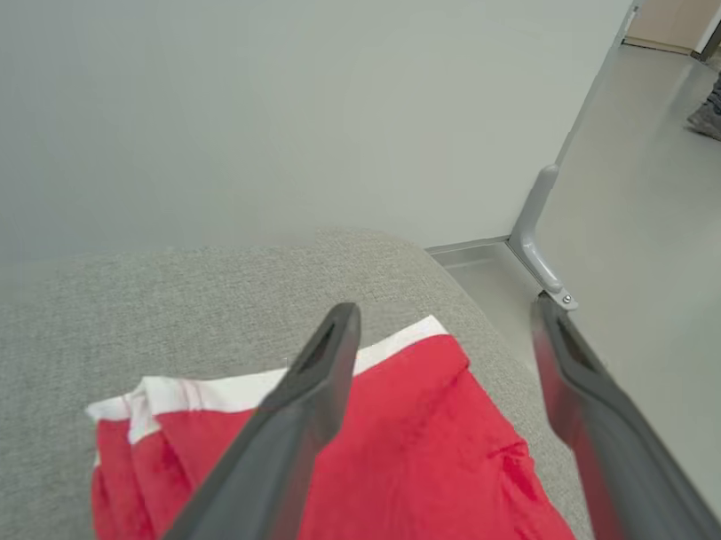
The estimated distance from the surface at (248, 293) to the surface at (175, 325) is 1.7 inches.
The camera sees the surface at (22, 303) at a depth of 9.8 inches.
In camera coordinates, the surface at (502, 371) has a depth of 10.6 inches.
